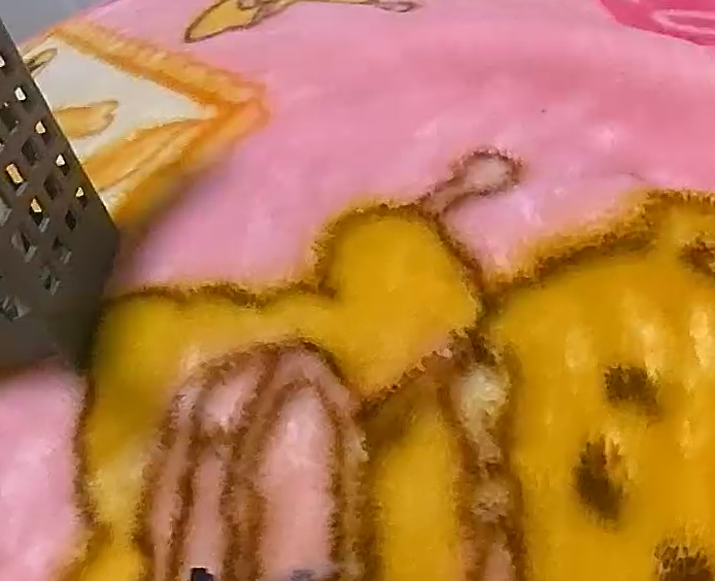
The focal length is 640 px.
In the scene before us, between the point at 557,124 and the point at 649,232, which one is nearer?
the point at 649,232

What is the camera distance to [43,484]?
14.6 centimetres

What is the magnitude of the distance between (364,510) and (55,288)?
11.3 cm

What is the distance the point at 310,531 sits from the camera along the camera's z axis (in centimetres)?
12.1

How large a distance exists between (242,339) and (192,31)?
0.28m

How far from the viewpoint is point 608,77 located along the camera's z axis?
8.14 inches

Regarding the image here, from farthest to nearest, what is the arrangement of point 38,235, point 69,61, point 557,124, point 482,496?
1. point 69,61
2. point 557,124
3. point 38,235
4. point 482,496

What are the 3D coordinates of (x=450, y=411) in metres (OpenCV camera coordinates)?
(0.020, 0.025, 0.134)

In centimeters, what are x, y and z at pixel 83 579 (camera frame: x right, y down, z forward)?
(-6.2, 6.5, 12.3)

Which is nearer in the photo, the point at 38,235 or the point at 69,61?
the point at 38,235

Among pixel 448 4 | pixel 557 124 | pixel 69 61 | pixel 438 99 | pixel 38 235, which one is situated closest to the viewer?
pixel 38 235

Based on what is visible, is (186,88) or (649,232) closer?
(649,232)

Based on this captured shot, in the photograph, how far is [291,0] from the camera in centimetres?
35.8

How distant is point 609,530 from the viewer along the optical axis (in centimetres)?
10.7

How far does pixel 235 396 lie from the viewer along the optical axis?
5.94 inches

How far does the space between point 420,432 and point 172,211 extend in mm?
130

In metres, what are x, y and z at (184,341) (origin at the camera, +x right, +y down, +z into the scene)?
(-0.047, 0.013, 0.169)

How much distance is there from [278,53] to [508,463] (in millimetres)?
241

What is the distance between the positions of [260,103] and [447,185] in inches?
4.28

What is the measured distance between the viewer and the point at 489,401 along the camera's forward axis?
13.4cm

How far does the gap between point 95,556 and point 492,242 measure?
0.419ft

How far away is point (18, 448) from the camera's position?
157mm

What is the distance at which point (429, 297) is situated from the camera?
0.520ft
